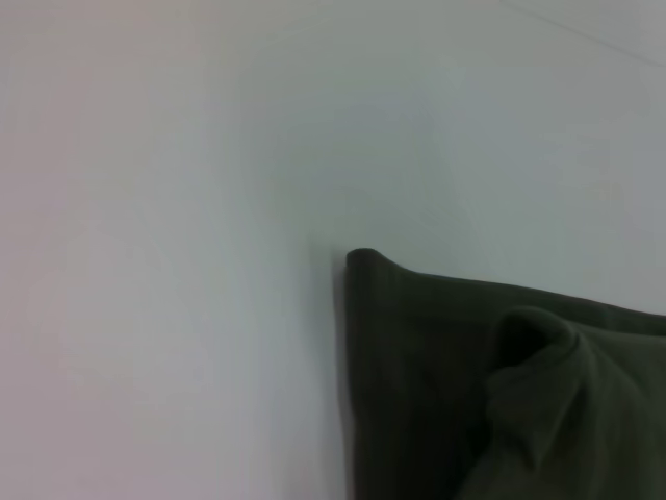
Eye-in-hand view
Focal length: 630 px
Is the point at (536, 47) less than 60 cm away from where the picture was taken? Yep
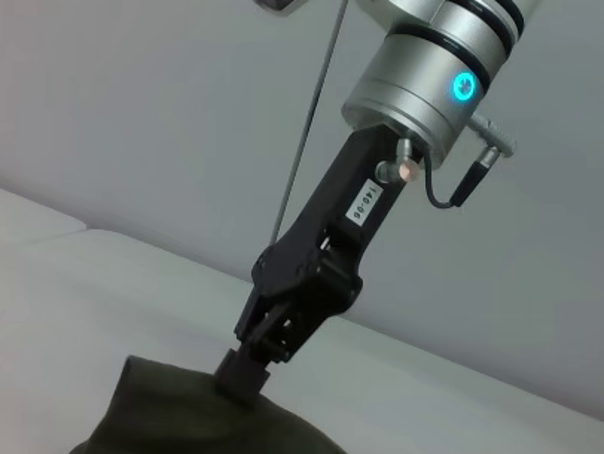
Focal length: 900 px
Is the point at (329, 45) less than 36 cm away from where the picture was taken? Nope
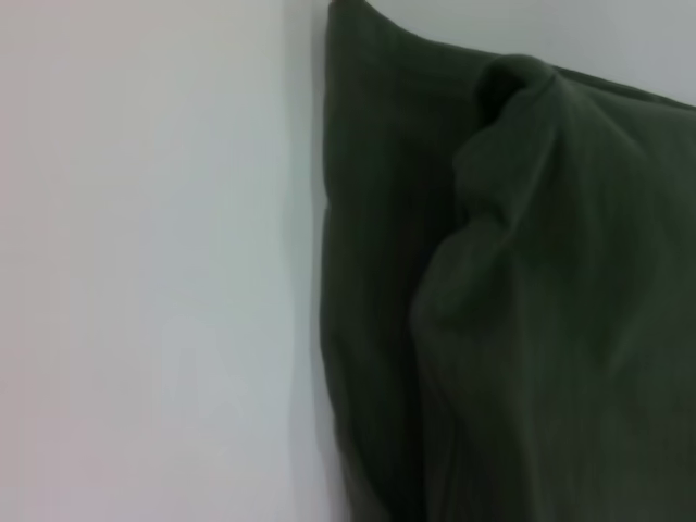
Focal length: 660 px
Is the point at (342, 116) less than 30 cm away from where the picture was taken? Yep
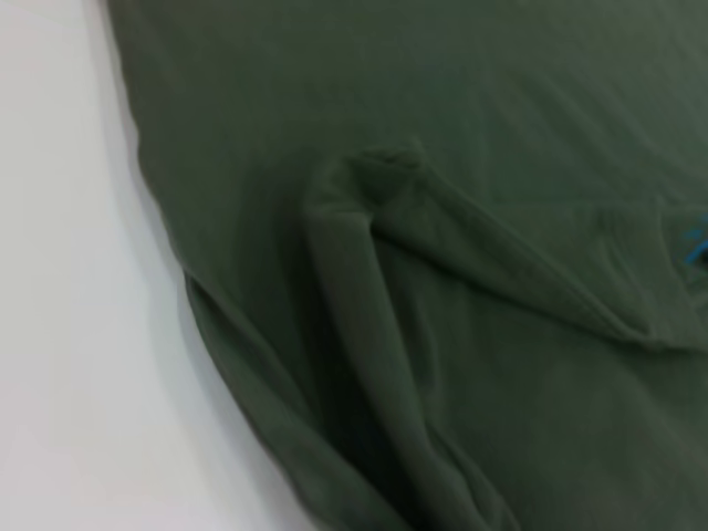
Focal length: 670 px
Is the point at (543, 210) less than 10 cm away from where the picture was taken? Nope
